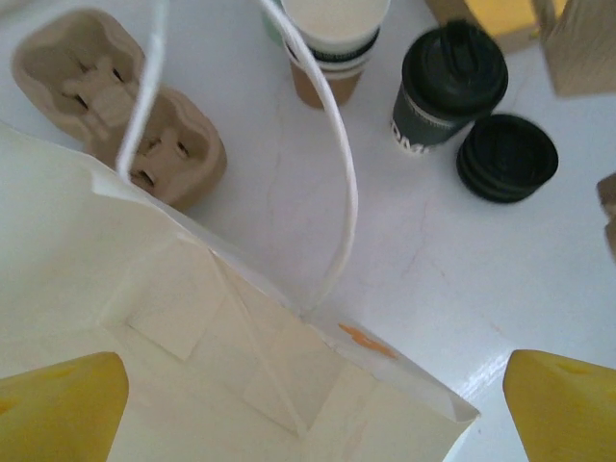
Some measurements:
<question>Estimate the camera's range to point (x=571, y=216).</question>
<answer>Depth: 41.1 cm.</answer>
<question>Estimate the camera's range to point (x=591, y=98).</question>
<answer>Depth: 44.0 cm.</answer>
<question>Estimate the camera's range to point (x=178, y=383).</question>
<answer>Depth: 35.5 cm.</answer>
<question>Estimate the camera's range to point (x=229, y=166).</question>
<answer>Depth: 40.9 cm.</answer>
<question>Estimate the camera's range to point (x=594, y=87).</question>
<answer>Depth: 11.5 cm.</answer>
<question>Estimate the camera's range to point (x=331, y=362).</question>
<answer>Depth: 37.2 cm.</answer>
